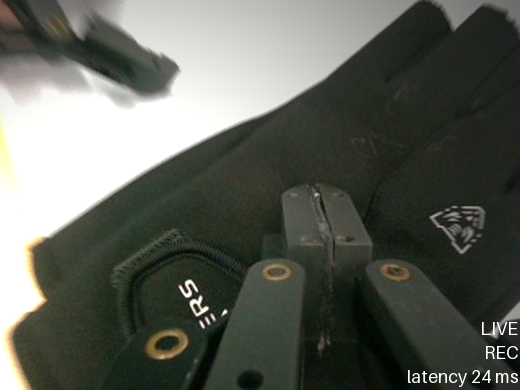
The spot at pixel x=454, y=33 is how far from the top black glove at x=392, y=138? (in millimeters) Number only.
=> 66
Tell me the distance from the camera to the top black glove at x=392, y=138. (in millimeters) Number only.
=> 142
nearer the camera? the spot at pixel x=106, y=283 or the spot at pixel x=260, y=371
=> spot at pixel x=260, y=371
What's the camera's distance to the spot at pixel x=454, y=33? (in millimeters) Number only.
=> 159
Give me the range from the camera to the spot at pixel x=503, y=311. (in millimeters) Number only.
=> 101
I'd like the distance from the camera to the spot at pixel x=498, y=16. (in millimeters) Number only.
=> 158
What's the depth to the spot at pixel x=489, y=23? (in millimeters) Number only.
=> 158
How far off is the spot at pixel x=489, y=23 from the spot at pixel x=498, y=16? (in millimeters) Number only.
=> 5
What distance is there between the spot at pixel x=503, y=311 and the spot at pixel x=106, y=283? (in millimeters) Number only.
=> 129
